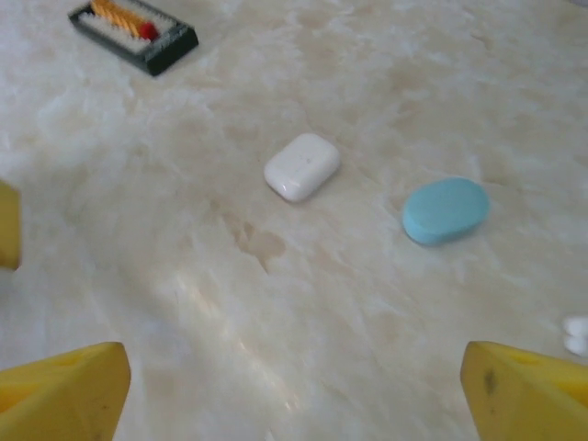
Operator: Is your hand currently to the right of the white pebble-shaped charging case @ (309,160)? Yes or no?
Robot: No.
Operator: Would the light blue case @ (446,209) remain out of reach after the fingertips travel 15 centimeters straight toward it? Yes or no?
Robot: Yes.
